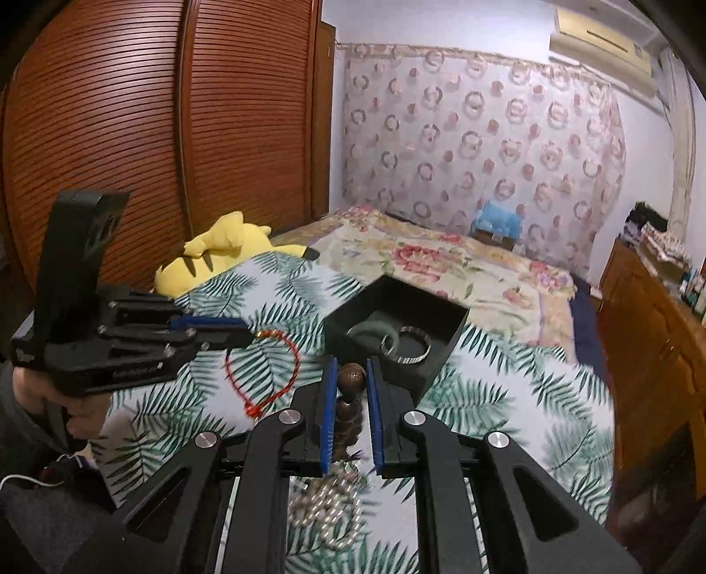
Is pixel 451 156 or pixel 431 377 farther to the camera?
pixel 451 156

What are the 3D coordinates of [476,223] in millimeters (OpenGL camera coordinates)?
(944, 563, -1844)

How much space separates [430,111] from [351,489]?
2231 mm

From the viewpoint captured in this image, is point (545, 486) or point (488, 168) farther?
point (488, 168)

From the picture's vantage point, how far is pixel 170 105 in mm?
618

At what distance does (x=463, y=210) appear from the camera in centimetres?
193.1

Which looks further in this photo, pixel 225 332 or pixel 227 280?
pixel 227 280

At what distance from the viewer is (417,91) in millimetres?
1604

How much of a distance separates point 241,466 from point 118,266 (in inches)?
40.10

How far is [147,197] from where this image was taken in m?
0.709

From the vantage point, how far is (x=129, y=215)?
670mm

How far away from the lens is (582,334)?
0.773 metres

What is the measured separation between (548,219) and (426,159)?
104.7 centimetres

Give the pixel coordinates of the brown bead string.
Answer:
(351, 398)

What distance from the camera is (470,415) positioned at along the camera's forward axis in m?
0.255

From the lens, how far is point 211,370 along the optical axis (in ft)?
0.975

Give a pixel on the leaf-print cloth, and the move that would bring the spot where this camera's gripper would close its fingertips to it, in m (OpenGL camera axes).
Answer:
[508,398], offset (0.184, -0.082, -0.138)

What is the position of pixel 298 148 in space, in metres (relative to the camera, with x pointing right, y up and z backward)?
(-0.274, 0.767, -1.230)

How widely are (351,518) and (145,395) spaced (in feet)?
0.898
